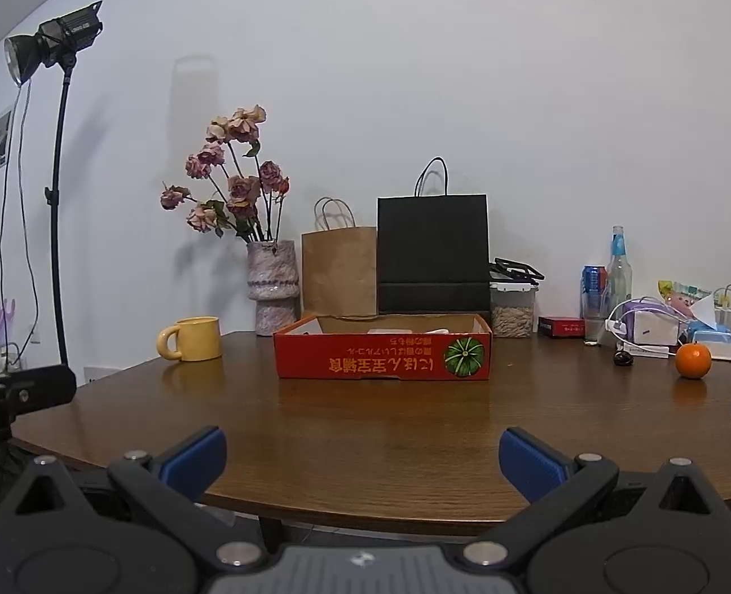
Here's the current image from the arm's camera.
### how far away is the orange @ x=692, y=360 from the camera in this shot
Roughly 19.6 inches from the viewpoint.

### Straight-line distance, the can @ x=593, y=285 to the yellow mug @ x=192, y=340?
35.6 inches

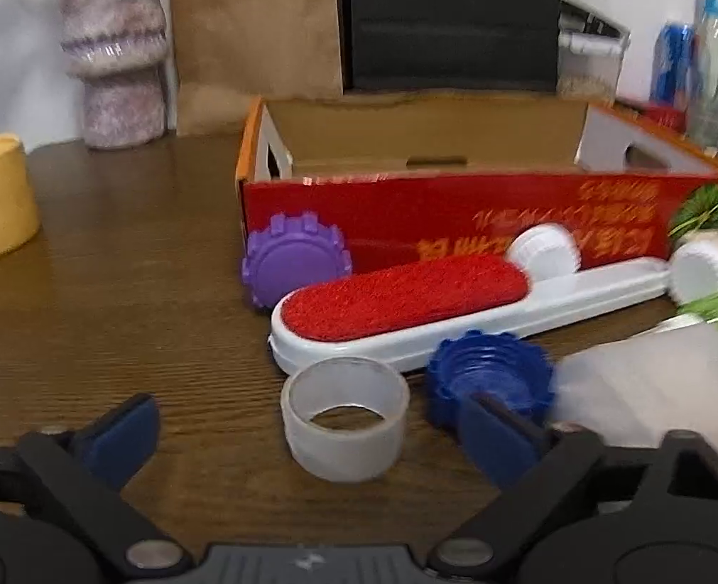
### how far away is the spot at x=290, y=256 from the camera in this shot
Roughly 9.7 inches from the viewpoint.

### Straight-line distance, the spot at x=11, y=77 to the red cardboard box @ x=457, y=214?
27.3 inches

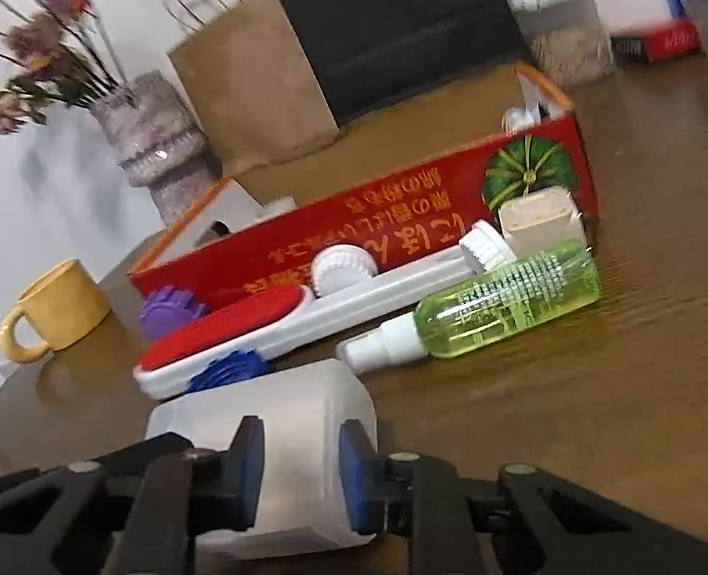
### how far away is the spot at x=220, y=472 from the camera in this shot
Roughly 3.8 inches from the viewpoint.

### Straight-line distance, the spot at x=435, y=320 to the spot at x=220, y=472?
6.4 inches

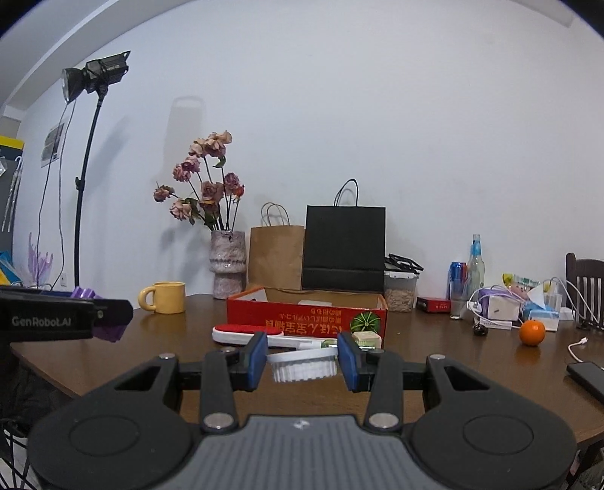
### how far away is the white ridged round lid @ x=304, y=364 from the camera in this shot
Roughly 5.0 inches from the viewpoint.

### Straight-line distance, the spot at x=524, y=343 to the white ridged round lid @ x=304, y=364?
23.8 inches

